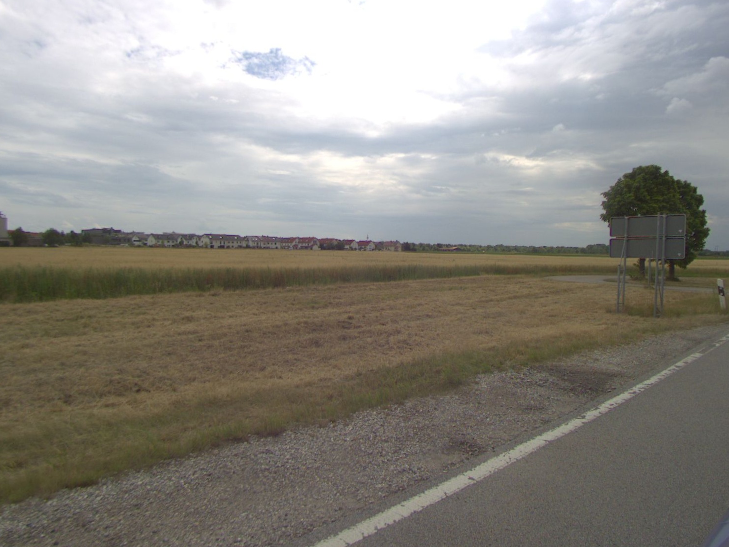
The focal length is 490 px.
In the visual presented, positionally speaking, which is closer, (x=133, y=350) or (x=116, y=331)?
(x=133, y=350)

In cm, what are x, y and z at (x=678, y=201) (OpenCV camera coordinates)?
(2249, -500, 3546)

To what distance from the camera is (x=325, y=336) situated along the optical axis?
360 inches

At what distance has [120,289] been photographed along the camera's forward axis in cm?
1649

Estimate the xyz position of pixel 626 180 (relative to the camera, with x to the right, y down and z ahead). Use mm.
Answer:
(19536, -6640, 36812)

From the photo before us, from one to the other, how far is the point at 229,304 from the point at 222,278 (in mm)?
6970

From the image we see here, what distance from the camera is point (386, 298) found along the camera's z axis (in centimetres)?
1722

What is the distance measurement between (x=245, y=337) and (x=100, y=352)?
2472mm

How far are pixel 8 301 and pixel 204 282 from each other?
667 cm

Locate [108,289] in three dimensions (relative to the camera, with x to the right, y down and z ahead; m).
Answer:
(-8.81, 0.53, 16.69)

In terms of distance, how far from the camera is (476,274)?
3521cm

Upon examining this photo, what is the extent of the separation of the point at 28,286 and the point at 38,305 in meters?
2.54

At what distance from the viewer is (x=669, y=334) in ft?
31.9

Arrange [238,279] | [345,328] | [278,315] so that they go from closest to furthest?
[345,328]
[278,315]
[238,279]

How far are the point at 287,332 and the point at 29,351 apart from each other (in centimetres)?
422

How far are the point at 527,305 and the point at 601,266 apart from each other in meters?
39.9

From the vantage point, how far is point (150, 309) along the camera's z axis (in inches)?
503

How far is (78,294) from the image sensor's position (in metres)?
15.4

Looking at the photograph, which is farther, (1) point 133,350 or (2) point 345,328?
(2) point 345,328

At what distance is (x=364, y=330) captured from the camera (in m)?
10.0

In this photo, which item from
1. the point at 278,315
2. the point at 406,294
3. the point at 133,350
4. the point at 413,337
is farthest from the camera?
the point at 406,294

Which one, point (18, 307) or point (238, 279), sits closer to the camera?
point (18, 307)

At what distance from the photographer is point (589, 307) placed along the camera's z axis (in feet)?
51.6
